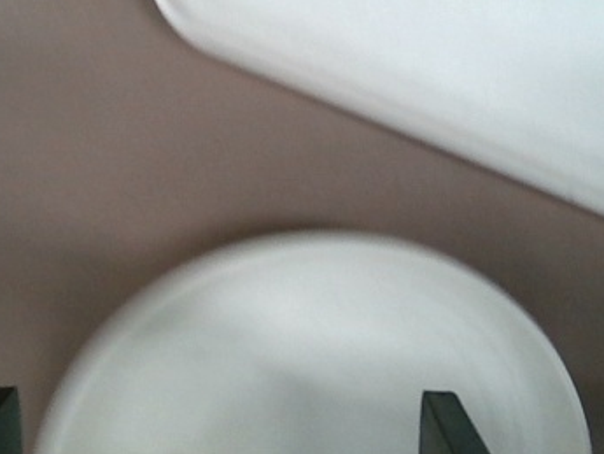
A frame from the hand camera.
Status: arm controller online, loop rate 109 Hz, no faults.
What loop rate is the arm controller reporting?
The arm controller is reporting a loop rate of 109 Hz.
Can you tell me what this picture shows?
It is a blurry close view of a round white plate and part of a white, straight-edged object with a rounded corner on a plain brown surface, with dark gripper tips at the bottom edge.
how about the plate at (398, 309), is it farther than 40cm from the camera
no
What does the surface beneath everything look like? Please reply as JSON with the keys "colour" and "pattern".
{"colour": "brown", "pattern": "plain"}
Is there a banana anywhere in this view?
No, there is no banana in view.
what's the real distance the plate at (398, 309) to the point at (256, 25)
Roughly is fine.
11cm
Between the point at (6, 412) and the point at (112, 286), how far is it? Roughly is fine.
10cm
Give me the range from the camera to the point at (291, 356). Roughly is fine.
25cm
